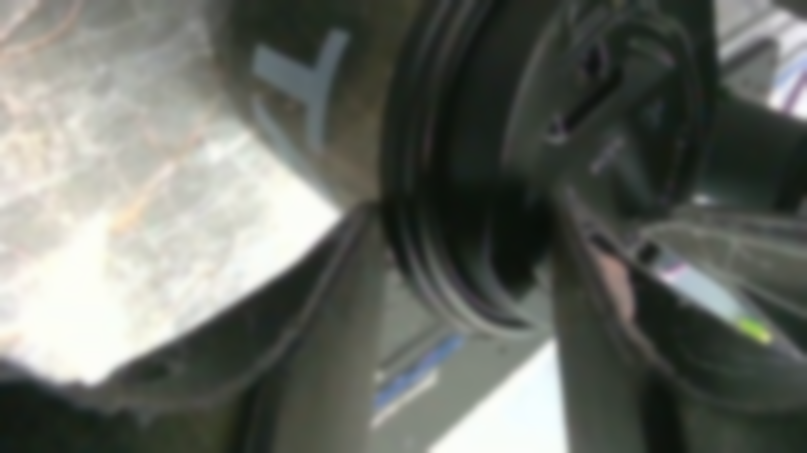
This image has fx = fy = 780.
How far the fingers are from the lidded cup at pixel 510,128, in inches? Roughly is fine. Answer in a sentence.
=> From the end effector fingertips to the lidded cup at pixel 510,128 it is 1 in.
